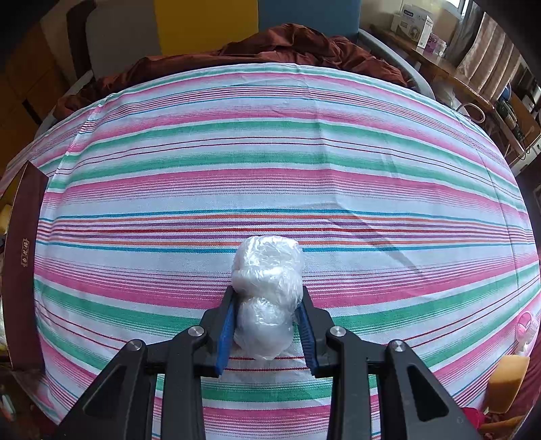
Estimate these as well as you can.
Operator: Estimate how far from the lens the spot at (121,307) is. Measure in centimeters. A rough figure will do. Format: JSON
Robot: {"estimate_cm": 12}
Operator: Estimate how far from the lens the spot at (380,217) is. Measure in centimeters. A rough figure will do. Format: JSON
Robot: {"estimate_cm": 15}
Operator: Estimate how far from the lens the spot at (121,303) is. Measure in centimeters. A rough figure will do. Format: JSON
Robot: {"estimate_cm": 12}
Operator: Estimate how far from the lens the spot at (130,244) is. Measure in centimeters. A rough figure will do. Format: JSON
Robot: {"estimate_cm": 14}
